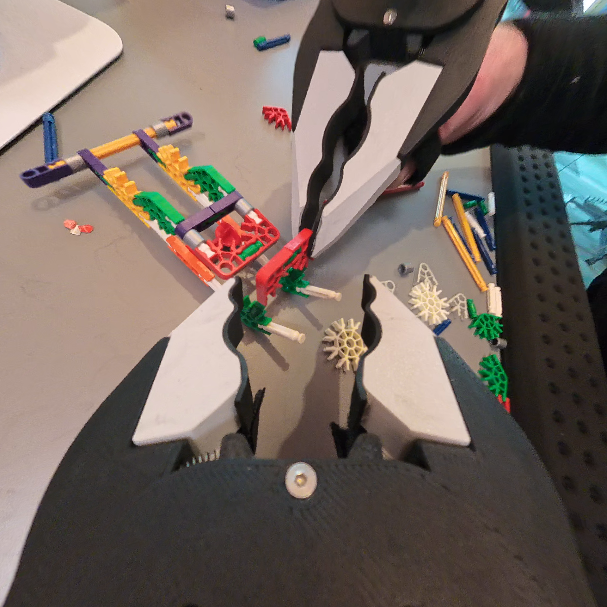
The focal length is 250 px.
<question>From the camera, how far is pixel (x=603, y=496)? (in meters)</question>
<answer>0.178</answer>
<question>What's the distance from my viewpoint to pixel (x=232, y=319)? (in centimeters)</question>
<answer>9.9</answer>
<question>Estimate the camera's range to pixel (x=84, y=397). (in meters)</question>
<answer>0.131</answer>
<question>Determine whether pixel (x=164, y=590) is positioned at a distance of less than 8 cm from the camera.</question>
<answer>yep</answer>
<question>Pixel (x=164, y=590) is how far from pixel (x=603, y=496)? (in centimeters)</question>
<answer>28.5</answer>
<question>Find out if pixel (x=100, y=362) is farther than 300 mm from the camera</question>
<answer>nope</answer>
